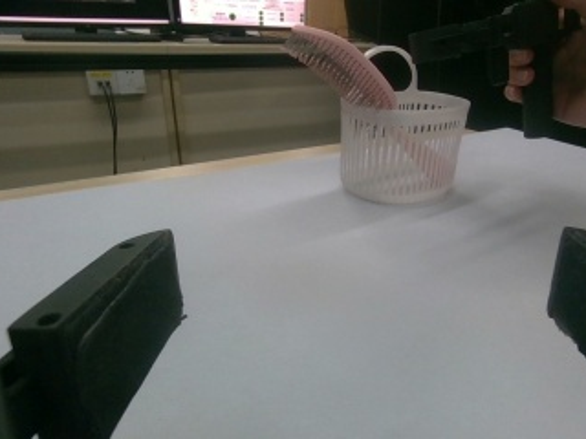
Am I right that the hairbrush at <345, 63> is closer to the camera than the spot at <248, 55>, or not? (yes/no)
yes
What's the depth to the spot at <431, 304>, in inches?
10.1 in
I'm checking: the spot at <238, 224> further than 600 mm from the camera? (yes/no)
no
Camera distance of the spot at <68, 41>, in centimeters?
134.0 cm
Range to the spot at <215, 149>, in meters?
1.639 m
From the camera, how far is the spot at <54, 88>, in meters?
1.279 m
